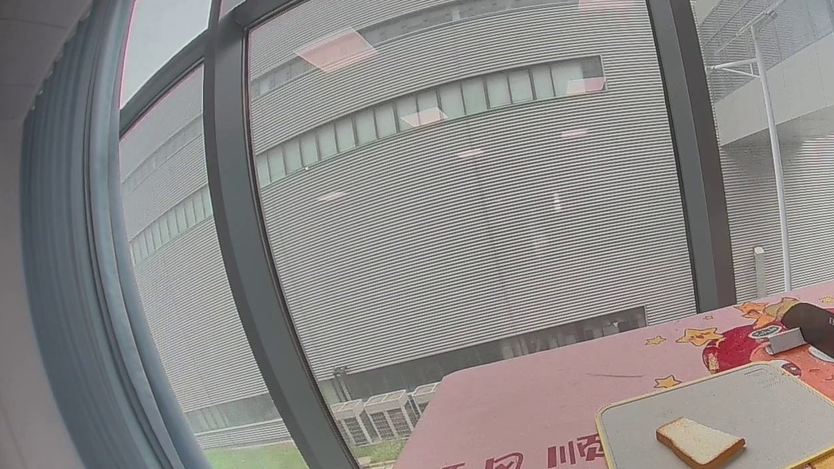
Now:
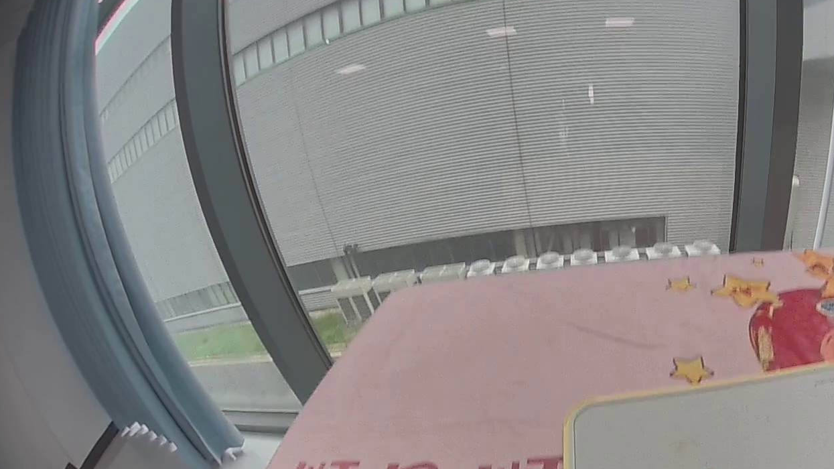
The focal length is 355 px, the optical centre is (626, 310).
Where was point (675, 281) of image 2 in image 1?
[651, 339]
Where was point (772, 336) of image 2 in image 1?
[717, 357]
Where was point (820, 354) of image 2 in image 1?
[749, 359]
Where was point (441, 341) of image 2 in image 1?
[496, 396]
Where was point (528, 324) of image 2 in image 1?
[555, 378]
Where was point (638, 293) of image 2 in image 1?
[626, 349]
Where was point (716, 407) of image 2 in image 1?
[683, 395]
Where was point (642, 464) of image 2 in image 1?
[643, 426]
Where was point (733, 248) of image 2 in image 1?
[697, 313]
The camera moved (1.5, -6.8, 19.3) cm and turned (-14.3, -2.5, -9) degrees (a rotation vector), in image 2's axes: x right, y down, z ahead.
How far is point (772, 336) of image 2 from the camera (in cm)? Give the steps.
In image 1: (717, 357)
Lens distortion: small
Corrected for the turn = (717, 357) rotated by (14.3, 2.5, 9) degrees = (731, 283)
Disparity in y = 283 - 336 = -53 px
Pixels from centre = 283 - 310 = -27 px
Depth = (focal length · move down - pixels from centre · move ahead) / disparity = (355 · (-6.8) - (-27) · 19.3) / (-53) = (-2414 - (-521.1)) / (-53) = -1892.9 / (-53) = 35.7 cm
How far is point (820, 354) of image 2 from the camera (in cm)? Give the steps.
In image 1: (749, 359)
Lens distortion: too large to triangulate
Depth by eye ≈ 32.0 cm
